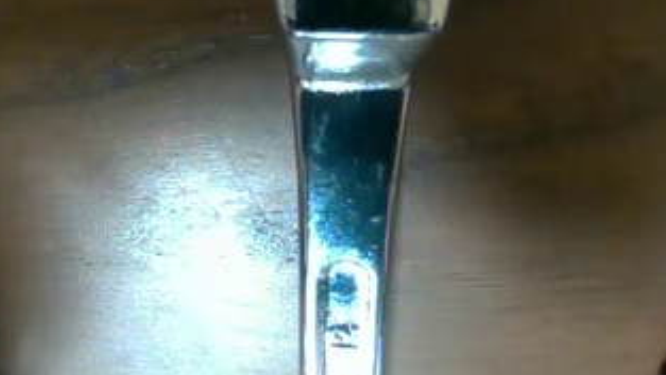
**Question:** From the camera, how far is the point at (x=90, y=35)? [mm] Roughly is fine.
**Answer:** The camera is 69 mm from the point at (x=90, y=35).

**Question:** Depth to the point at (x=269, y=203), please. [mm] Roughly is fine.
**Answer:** 79 mm from the camera.

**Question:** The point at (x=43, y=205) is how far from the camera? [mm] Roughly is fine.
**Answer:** It's roughly 79 mm from the lens.

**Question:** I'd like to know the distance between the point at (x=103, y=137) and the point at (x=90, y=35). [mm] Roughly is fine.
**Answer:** 11 mm

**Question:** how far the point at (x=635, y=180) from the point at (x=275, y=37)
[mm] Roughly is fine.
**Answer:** Close to 43 mm.

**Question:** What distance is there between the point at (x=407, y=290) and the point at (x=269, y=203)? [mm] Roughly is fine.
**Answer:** It comes to 21 mm.

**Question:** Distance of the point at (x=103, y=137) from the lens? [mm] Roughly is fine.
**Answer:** About 74 mm from the camera.

